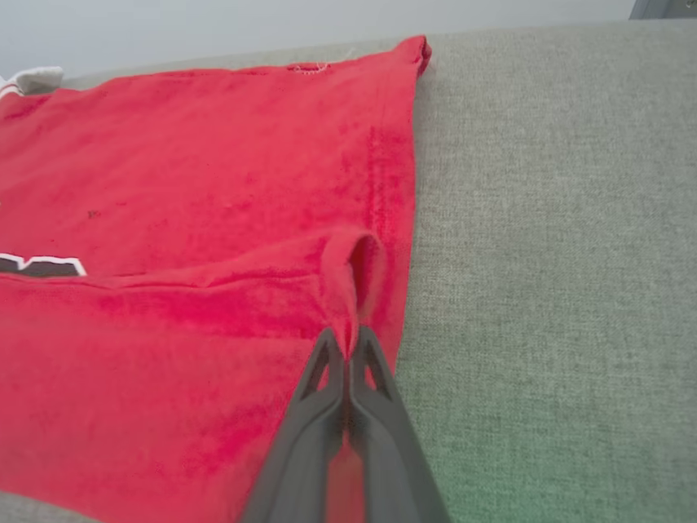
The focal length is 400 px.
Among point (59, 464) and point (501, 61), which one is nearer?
point (59, 464)

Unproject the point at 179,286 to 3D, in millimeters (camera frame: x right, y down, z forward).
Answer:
(-65, 10, 154)

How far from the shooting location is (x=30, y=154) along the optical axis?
23.8 centimetres

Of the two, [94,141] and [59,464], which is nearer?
[59,464]

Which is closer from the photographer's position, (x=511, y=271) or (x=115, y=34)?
(x=511, y=271)

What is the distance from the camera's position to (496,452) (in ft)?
0.40

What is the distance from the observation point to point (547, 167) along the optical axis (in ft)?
0.58

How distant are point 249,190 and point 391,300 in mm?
87

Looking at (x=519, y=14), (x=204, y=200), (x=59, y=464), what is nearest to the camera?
(x=59, y=464)

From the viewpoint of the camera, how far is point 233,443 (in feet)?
0.42

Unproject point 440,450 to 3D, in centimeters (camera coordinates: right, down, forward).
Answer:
(2.9, 6.0, 12.4)

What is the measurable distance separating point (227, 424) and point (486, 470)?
8.4 centimetres

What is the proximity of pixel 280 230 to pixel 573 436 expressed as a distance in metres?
0.13

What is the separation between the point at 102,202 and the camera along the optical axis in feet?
0.66

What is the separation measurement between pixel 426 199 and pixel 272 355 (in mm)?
94

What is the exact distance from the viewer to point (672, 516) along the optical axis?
0.11 m

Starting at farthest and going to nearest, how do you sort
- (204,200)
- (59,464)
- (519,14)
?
1. (519,14)
2. (204,200)
3. (59,464)

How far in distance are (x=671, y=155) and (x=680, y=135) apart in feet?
0.05

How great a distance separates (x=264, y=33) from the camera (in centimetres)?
43.8

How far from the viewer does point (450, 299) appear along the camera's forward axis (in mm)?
151

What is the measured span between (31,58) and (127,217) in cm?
46.7

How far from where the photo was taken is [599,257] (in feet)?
0.49

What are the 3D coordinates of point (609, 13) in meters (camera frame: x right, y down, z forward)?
(0.236, -0.224, 0.380)
